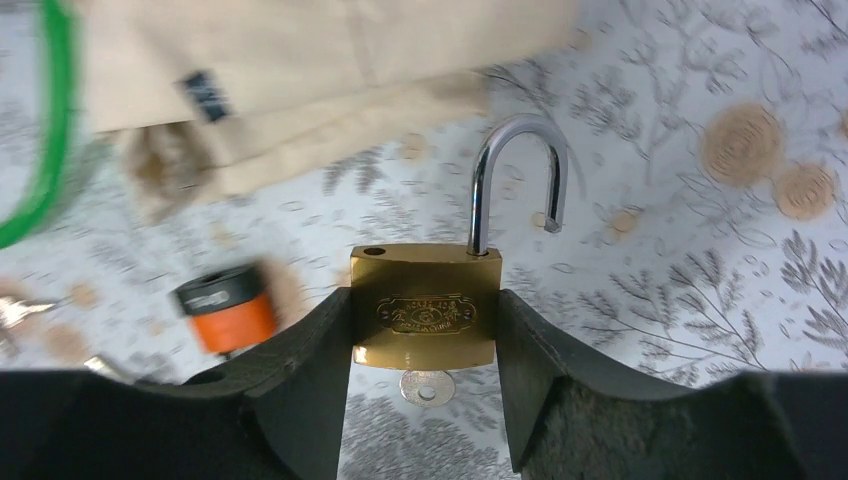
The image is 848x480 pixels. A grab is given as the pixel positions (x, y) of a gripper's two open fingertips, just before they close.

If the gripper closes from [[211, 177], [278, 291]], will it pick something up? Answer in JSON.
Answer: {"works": false, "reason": "slips"}

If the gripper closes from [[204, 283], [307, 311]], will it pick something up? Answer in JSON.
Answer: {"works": false, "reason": "finger_hits_object"}

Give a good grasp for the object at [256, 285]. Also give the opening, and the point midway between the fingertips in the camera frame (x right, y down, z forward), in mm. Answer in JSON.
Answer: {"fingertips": [[202, 256], [247, 356]], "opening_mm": 64, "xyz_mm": [-117, 36, 250]}

